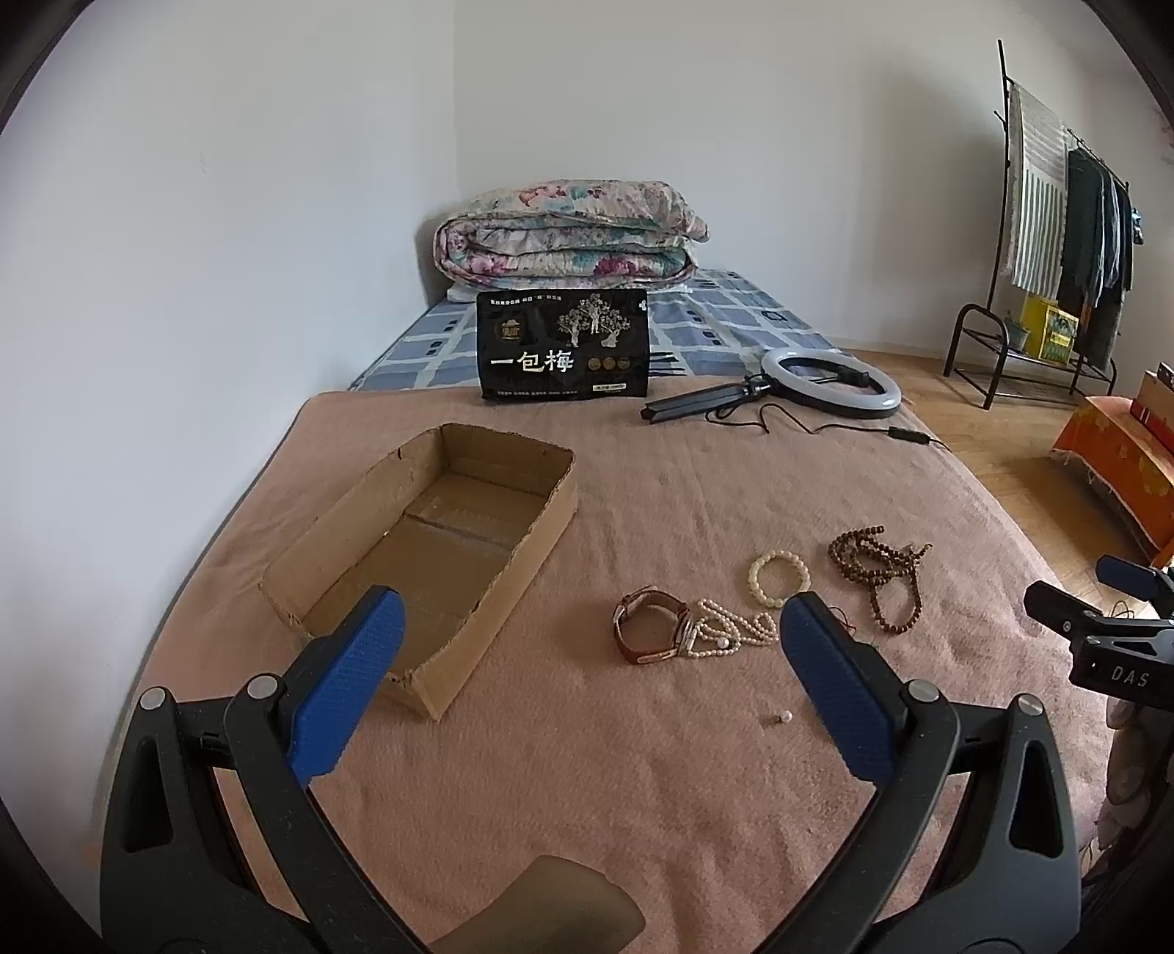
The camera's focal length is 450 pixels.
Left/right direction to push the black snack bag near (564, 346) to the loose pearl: right.
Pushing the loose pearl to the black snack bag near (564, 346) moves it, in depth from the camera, farther
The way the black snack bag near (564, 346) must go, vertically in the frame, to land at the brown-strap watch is down.
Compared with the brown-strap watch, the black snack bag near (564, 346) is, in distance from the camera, farther.
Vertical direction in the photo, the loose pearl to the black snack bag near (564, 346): up.
